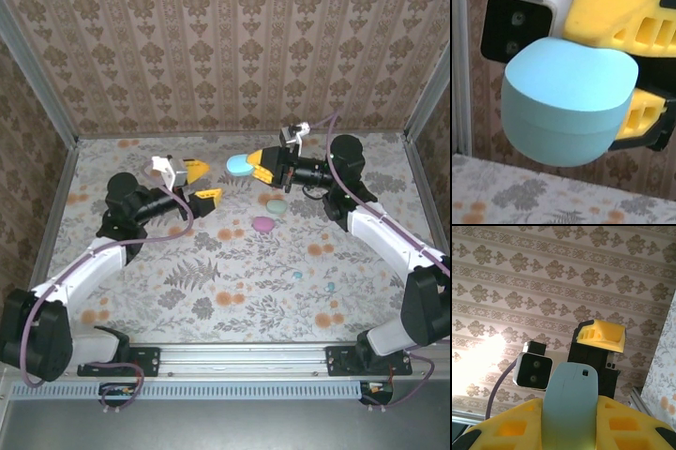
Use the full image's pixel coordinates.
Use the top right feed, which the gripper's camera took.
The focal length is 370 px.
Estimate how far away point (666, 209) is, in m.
0.68
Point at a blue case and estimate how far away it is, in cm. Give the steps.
Position in the image: (569, 112)
Edges: (502, 90), (624, 117)
Span in the image = sqrt((624 - 502)^2 + (117 - 90)^2) = 125 px
Real span: about 3.7 cm
Distance = focal length * real span / span in the image = 370 * 3.7 / 125 = 11.0 cm
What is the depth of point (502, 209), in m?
0.67
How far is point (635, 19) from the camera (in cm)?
13.4
